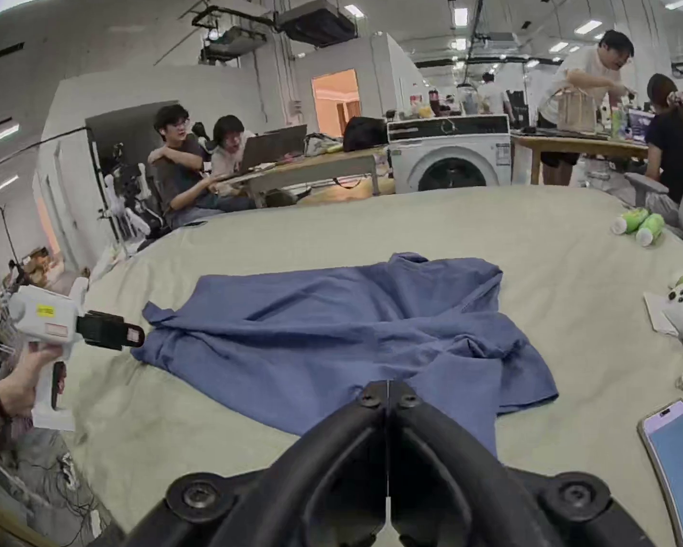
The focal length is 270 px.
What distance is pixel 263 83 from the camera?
5.16 meters

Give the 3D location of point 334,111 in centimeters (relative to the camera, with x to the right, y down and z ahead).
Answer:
(-27.7, -383.8, 576.8)

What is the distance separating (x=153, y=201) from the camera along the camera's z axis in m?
2.85

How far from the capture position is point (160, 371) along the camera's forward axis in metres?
0.35

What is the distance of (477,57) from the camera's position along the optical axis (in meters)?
5.22

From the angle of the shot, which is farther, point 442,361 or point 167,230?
point 167,230

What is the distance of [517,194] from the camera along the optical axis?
2.455 ft

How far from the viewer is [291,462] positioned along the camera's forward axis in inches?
2.84

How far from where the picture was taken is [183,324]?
0.43 meters

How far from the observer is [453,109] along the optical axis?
1.17 m

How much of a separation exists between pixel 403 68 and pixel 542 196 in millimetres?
6816

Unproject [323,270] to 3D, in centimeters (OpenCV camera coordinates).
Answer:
(-3.3, -0.6, 50.5)

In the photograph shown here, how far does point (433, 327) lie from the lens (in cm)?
29.5

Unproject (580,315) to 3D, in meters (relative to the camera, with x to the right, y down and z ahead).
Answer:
(0.309, 0.060, 0.261)

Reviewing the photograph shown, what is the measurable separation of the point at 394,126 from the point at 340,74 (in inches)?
220.22

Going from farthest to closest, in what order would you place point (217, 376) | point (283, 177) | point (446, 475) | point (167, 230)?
point (167, 230)
point (283, 177)
point (217, 376)
point (446, 475)

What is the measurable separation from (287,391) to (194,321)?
254 millimetres

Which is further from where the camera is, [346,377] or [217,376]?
[217,376]

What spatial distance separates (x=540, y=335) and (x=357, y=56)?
661.8cm

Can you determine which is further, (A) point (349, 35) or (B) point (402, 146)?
(A) point (349, 35)

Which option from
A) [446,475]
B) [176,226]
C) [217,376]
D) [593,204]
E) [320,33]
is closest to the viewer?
[446,475]

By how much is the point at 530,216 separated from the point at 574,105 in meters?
0.88

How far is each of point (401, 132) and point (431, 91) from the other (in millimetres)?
538
